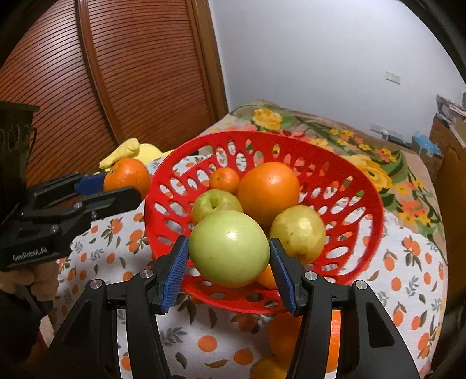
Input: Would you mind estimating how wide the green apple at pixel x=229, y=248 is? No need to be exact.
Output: Approximately 0.05 m
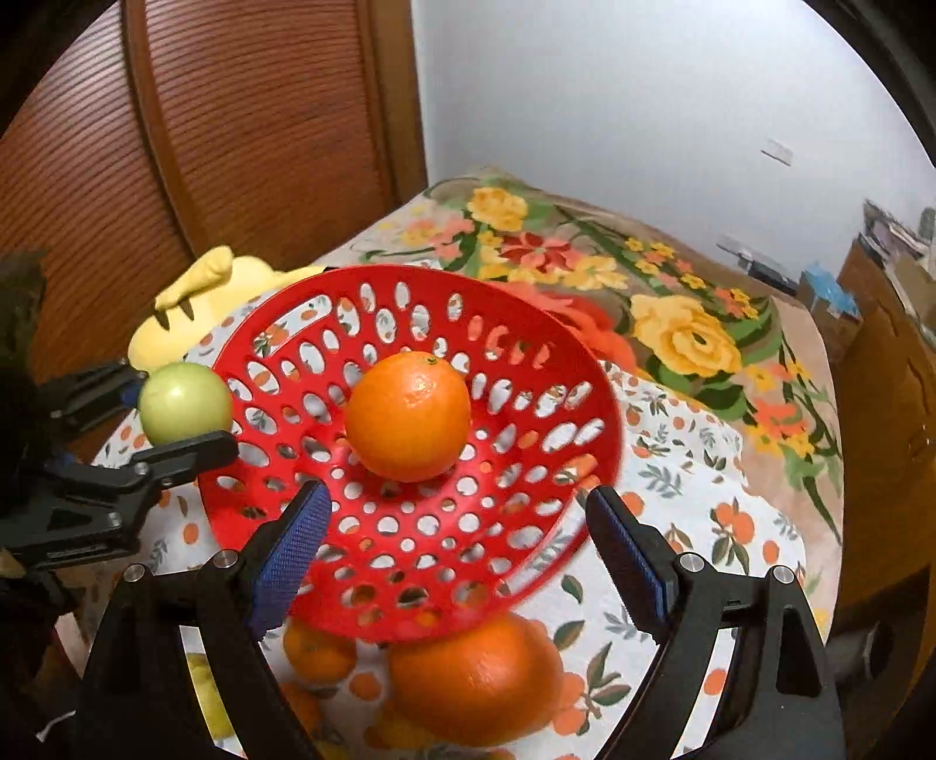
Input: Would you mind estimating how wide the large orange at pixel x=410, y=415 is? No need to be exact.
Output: Approximately 0.08 m
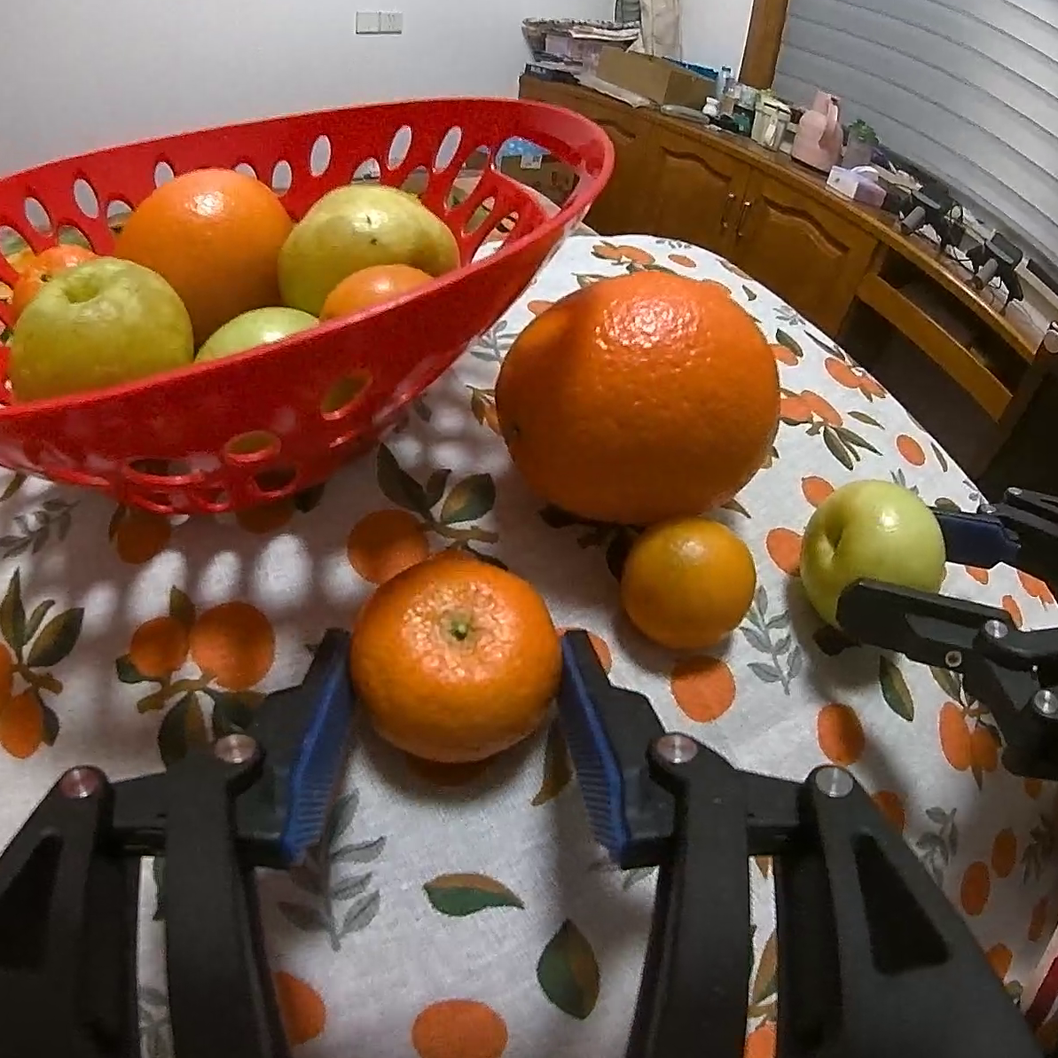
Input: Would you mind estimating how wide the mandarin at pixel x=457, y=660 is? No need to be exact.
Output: Approximately 0.04 m
